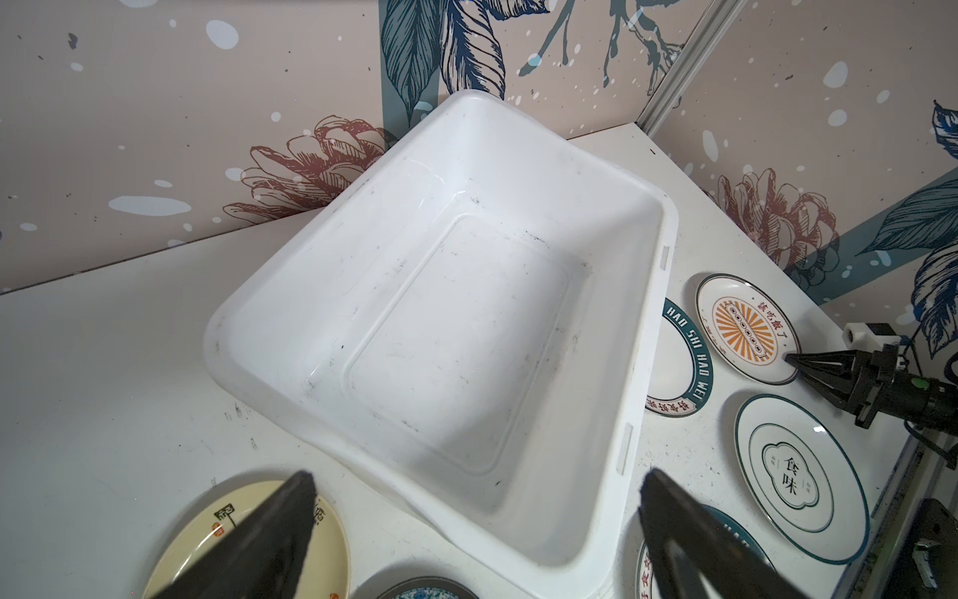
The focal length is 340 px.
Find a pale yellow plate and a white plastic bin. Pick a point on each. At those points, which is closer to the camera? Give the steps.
Pale yellow plate: at (324, 579), depth ≈ 29.1 cm
White plastic bin: at (440, 335), depth ≈ 41.7 cm
Depths: 29.1 < 41.7
Closer: pale yellow plate
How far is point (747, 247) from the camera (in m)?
0.65
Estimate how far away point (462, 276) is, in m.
0.47
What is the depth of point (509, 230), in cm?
53.6
